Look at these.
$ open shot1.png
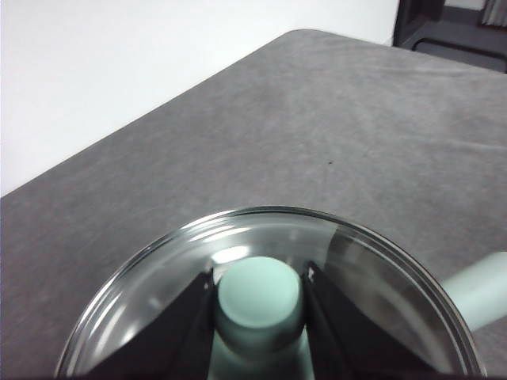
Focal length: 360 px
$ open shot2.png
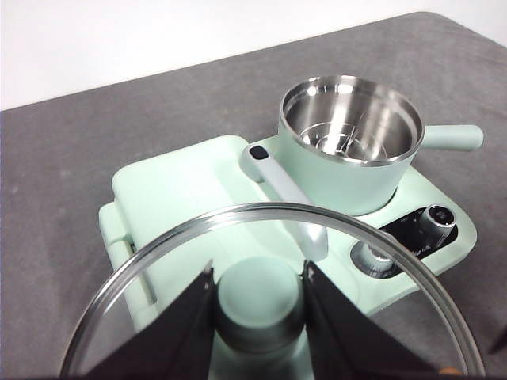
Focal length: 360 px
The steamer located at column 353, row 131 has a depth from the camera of 46.6 cm.
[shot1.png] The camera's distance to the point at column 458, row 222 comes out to 37.9 cm.
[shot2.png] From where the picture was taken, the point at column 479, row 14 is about 110.5 cm away.
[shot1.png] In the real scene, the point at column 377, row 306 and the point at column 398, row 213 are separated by 23.3 cm, point to point.
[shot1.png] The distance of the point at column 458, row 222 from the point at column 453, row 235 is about 2.0 cm.
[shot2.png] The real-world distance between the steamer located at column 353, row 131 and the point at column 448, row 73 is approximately 41.5 cm.
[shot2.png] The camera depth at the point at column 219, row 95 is 65.5 cm.
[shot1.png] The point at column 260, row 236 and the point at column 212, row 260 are 3.0 cm apart.
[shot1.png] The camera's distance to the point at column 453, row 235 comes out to 36.9 cm.
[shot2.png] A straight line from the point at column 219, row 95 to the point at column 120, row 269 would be 52.9 cm long.
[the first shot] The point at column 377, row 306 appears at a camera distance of 18.0 cm.
